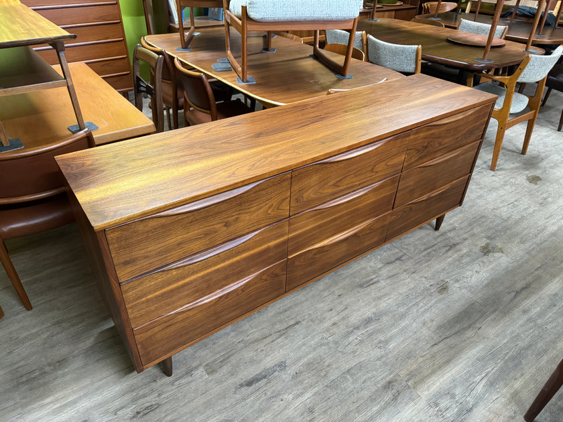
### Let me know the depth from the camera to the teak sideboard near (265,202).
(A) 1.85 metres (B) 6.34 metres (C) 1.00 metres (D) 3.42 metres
A

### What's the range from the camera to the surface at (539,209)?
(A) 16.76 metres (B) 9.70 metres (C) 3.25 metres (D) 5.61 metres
C

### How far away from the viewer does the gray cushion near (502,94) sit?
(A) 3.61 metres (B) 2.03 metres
A

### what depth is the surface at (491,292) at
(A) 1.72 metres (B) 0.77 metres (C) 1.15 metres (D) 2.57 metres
D

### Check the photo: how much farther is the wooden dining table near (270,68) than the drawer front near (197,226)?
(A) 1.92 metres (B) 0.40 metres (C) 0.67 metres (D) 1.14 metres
D

